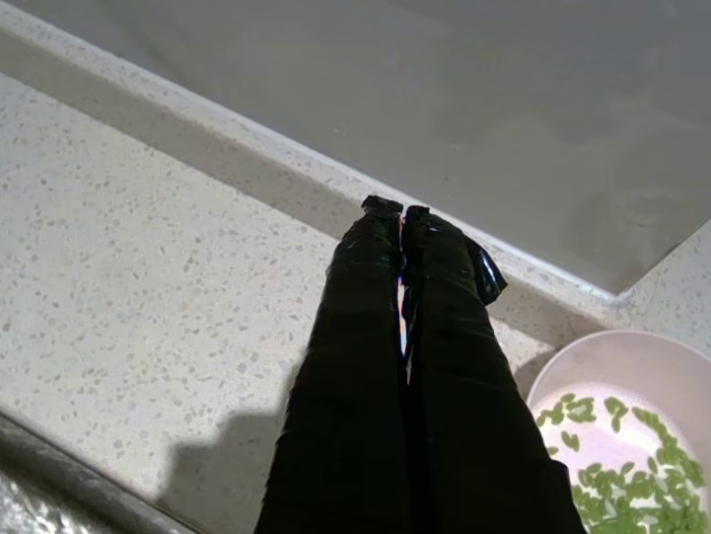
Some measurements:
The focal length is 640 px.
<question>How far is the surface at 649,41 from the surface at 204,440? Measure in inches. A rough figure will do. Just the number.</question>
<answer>10</answer>
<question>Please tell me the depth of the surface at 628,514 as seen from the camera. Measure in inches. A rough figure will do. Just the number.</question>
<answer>12</answer>
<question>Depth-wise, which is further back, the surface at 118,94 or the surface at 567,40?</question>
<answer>surface at 118,94</answer>
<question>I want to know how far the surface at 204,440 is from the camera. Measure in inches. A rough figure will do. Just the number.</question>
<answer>12</answer>
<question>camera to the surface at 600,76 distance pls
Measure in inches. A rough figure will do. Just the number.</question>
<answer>9</answer>
